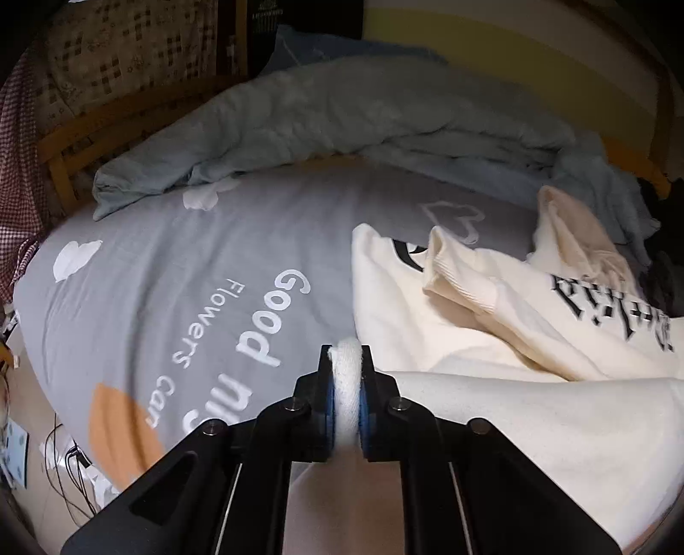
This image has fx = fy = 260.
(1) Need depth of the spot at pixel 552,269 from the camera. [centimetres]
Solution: 24.5 centimetres
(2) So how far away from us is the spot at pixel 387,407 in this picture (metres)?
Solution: 0.078 metres
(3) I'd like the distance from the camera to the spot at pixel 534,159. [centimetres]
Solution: 51.9 centimetres
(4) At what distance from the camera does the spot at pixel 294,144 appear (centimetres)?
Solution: 49.5 centimetres
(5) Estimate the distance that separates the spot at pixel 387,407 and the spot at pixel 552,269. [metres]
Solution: 0.302 metres
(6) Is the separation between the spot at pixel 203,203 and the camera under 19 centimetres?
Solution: no
